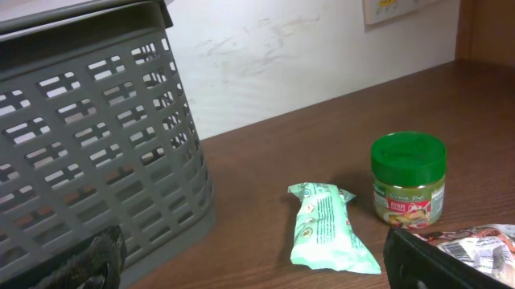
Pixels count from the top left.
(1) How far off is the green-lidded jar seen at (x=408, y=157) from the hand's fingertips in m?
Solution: That's about 0.214 meters.
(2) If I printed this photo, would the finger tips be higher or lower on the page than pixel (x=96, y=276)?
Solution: The finger tips are higher in the photo.
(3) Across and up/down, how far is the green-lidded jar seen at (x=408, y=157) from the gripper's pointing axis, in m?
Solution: Go 0.146 meters to the right and 0.044 meters down.
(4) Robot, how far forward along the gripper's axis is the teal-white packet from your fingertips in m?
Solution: 0.108 meters or so.
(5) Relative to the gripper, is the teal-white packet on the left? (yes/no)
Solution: No
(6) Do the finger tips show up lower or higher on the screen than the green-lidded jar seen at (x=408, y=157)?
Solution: In the image, the finger tips appear lower than the green-lidded jar seen at (x=408, y=157).
